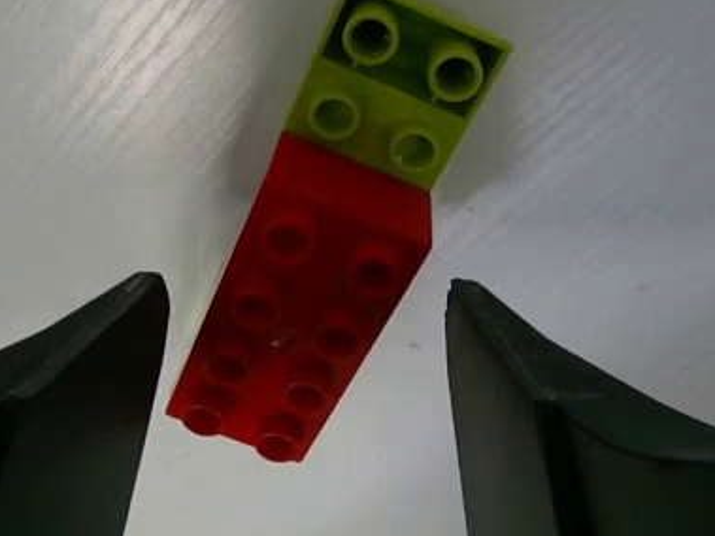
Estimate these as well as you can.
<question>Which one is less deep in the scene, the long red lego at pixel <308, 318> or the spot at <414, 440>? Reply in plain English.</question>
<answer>It's the long red lego at pixel <308, 318>.</answer>
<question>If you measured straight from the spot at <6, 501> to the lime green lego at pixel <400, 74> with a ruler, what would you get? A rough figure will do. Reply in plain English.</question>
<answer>It comes to 91 millimetres.</answer>
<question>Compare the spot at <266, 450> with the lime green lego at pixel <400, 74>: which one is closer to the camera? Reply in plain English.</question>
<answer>The lime green lego at pixel <400, 74> is closer.</answer>
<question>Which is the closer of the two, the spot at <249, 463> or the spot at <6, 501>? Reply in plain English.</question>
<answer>The spot at <6, 501> sits closer.</answer>
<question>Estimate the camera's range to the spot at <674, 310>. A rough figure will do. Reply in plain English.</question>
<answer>Somewhere near 179 millimetres.</answer>
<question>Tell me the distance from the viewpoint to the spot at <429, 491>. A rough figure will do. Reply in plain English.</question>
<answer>It's roughly 223 millimetres from the lens.</answer>
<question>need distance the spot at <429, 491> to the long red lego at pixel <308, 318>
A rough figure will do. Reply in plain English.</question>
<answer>I get 106 millimetres.</answer>
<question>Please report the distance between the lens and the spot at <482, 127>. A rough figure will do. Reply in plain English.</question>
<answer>About 154 millimetres.</answer>
